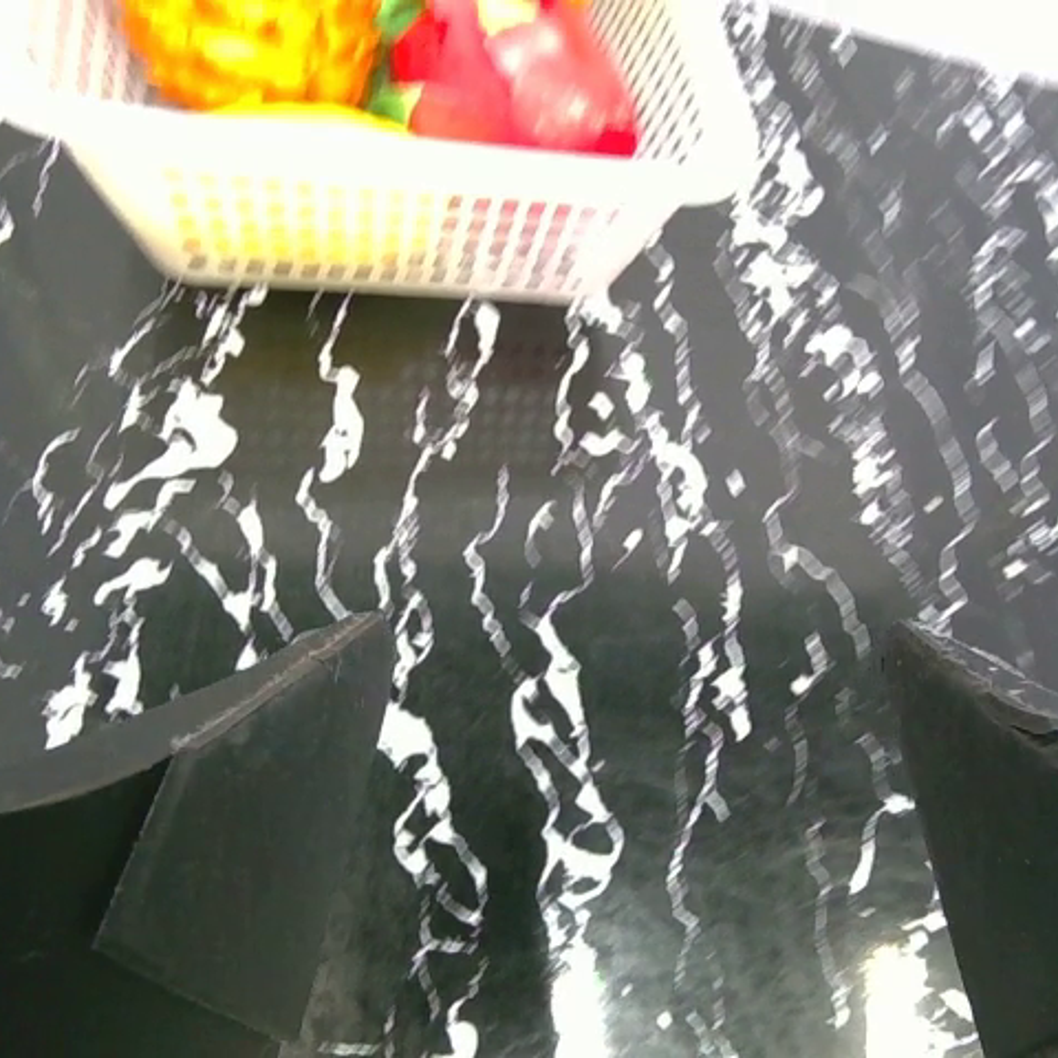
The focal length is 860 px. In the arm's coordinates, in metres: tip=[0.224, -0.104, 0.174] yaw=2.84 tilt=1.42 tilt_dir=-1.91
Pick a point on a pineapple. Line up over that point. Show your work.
Pineapple: pixel (247, 45)
Spot straight below the gripper: (504, 843)
Error right in the picture: about -0.138 m
Error up in the picture: about 0.267 m
Picture right, in the arm's axes = (cos(yaw), sin(yaw)) = (cos(2.84), sin(2.84)) = (-0.955, 0.297)
Picture up, in the arm's axes = (-sin(yaw), cos(yaw)) = (-0.297, -0.955)
Move = error right * picture right + error up * picture up = -0.138 * (-0.955, 0.297) + 0.267 * (-0.297, -0.955) = (0.052, -0.296) m
Goal = tip + move = (0.224, -0.104) + (0.052, -0.296) = (0.276, -0.400) m
Distance to move = sqrt(0.052^2 + (-0.296)^2) = 0.301 m
Lined up to begin with (within 0.02 m)? 0.301 >= 0.02, so no
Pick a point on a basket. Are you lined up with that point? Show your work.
Basket: pixel (384, 212)
Spot straight below the gripper: (504, 843)
Error right in the picture: about -0.075 m
Error up in the picture: about 0.200 m
Picture right, in the arm's axes = (cos(yaw), sin(yaw)) = (cos(2.84), sin(2.84)) = (-0.955, 0.297)
Picture up, in the arm's axes = (-sin(yaw), cos(yaw)) = (-0.297, -0.955)
Move = error right * picture right + error up * picture up = -0.075 * (-0.955, 0.297) + 0.200 * (-0.297, -0.955) = (0.012, -0.213) m
Goal = tip + move = (0.224, -0.104) + (0.012, -0.213) = (0.236, -0.317) m
Distance to move = sqrt(0.012^2 + (-0.213)^2) = 0.213 m
Lined up (within 0.02 m)? 0.213 >= 0.02, so no
